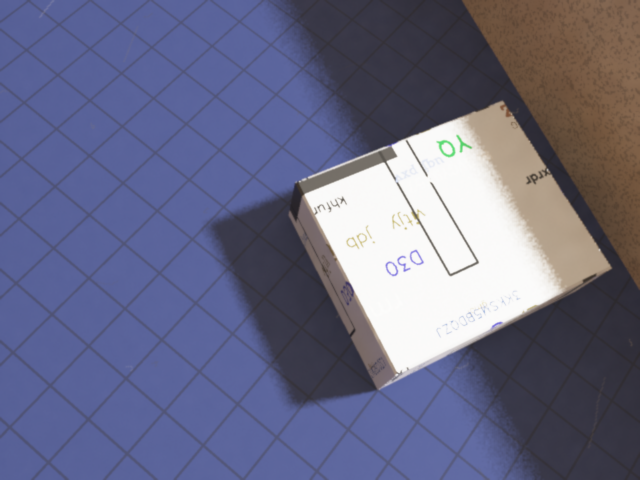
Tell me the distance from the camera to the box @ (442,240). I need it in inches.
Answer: Depth: 8.3 inches.
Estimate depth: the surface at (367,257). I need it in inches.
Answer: 8.1 inches or so.
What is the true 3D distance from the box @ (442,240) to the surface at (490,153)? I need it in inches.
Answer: They're about 1.5 inches apart.
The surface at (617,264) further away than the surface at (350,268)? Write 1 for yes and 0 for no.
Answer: 1
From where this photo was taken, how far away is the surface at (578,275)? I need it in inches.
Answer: Depth: 8.4 inches.
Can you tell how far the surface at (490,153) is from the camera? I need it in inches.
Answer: 8.9 inches.
